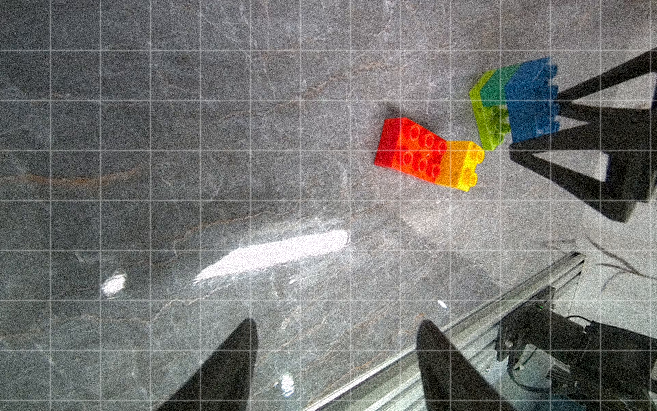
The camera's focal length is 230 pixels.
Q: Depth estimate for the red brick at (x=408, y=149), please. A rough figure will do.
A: I'd estimate 0.16 m.
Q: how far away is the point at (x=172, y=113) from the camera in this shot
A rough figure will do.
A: 0.10 m, roughly.
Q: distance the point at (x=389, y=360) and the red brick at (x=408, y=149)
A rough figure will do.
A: Roughly 0.19 m in a straight line.
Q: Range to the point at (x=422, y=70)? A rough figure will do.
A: Roughly 0.17 m from the viewpoint.
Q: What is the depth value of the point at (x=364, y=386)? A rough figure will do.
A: Approximately 0.22 m.
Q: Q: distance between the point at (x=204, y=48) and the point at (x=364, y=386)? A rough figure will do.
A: I'd say 0.27 m.
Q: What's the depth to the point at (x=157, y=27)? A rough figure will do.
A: Maybe 0.09 m.
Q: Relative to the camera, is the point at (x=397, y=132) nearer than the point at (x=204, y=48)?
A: No
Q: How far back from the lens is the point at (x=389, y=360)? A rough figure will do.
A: I'd estimate 0.23 m.
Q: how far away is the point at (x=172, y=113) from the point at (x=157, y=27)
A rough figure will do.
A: Roughly 0.03 m in a straight line.
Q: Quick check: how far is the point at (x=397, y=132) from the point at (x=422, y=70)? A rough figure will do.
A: 0.06 m
